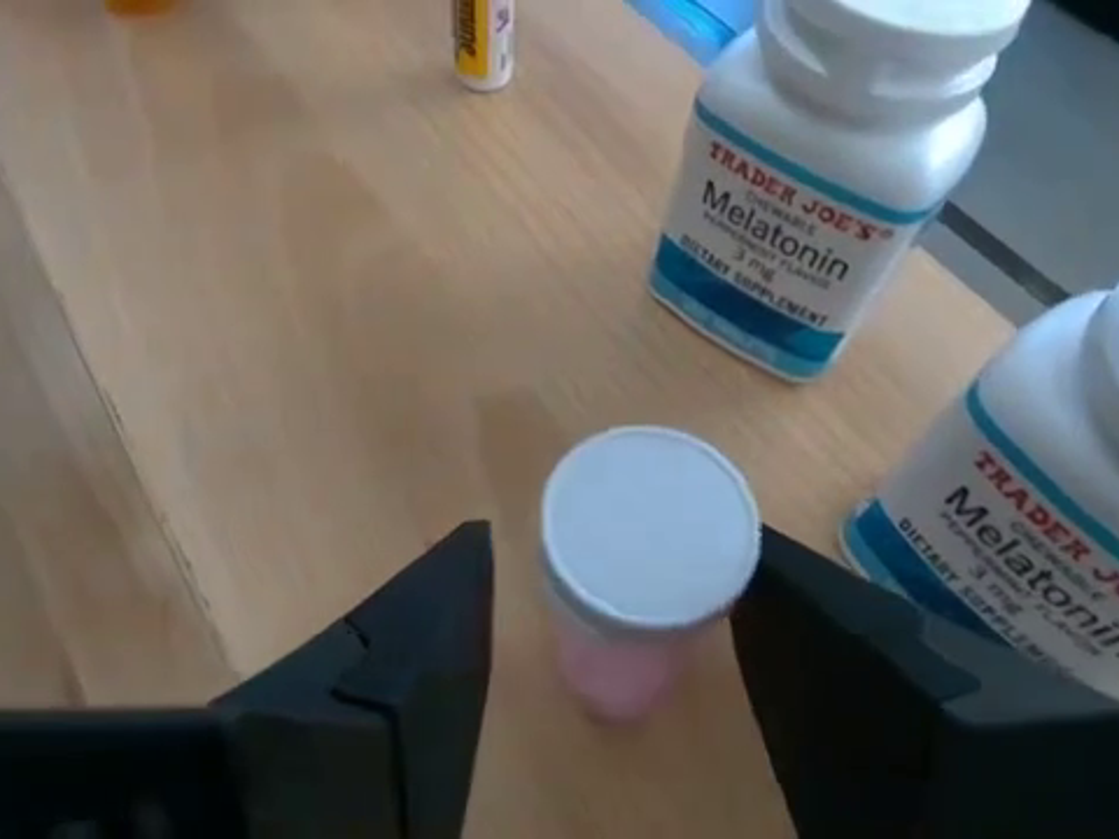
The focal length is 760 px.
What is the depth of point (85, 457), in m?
0.32
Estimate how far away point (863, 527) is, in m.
0.14
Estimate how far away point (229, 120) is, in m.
0.21
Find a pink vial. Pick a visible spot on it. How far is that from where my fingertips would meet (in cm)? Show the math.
Where the fingertips would meet: at (622, 547), depth: about 10.9 cm
Pink vial: at (649, 560), depth: about 8.8 cm
Ahead = object depth - fingertip depth = 8.8 - 10.9 = -2.1 cm
Right of the fingertips: about 0.1 cm
Down from the fingertips: about -0.2 cm
Total distance = sqrt(ahead^2 + right^2 + down^2) = sqrt((-2.1)^2 + 0.1^2 + (-0.2)^2) = 2.1 cm
